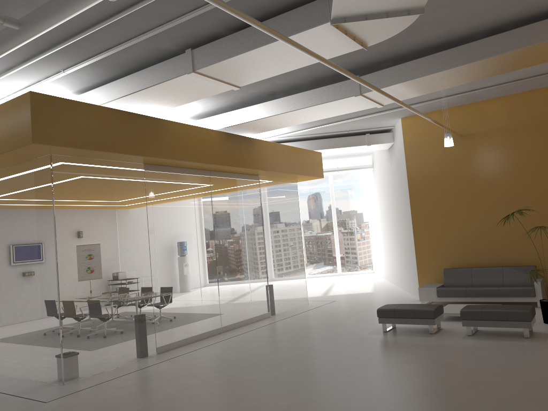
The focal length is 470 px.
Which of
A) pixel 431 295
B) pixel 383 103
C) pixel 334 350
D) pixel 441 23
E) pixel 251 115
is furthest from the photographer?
pixel 431 295

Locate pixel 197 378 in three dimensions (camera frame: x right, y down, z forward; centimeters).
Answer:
(-104, 234, 644)

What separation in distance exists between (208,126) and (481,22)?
527cm

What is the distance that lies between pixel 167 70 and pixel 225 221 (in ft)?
13.2

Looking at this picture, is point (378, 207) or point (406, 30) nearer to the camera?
point (406, 30)

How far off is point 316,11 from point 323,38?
0.41 metres

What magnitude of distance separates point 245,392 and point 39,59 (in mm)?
5172

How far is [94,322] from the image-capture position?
23.5 feet

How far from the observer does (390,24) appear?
17.7 ft

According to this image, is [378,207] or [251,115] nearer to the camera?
[251,115]

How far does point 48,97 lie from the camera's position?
6399 millimetres

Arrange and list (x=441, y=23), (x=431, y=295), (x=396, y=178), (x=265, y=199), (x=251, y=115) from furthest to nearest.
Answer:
(x=396, y=178)
(x=265, y=199)
(x=431, y=295)
(x=251, y=115)
(x=441, y=23)

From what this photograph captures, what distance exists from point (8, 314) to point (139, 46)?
184 inches

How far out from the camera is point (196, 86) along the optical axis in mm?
6961

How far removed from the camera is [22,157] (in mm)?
6901

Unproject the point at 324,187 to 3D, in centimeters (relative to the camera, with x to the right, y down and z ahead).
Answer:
(213, -75, 1997)

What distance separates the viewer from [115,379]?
671 centimetres

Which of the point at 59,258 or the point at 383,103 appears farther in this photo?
the point at 383,103

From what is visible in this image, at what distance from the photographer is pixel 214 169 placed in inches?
379

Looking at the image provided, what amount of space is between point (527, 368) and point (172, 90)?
5.97 m

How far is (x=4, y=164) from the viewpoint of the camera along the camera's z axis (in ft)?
24.0

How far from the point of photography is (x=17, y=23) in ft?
14.9

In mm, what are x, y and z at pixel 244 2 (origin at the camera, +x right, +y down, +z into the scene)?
(-339, -2315, 5423)
